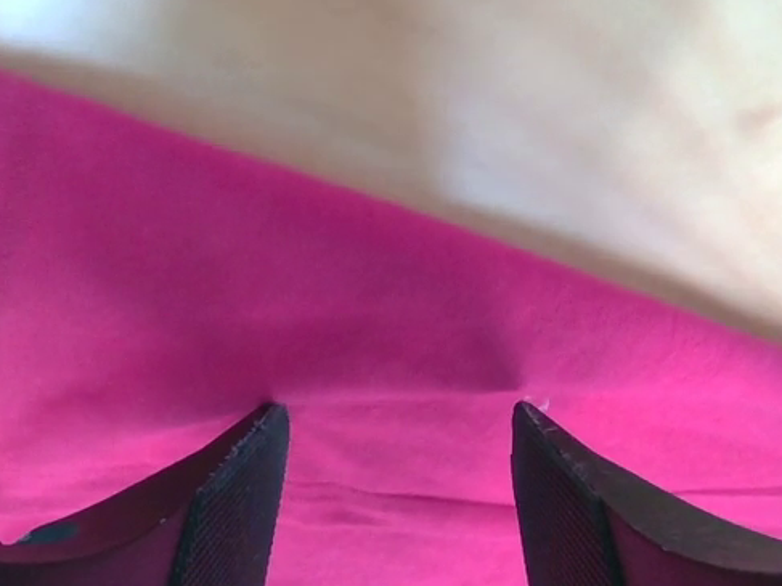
- fingertips to the red cloth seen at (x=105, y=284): 7.0 cm.
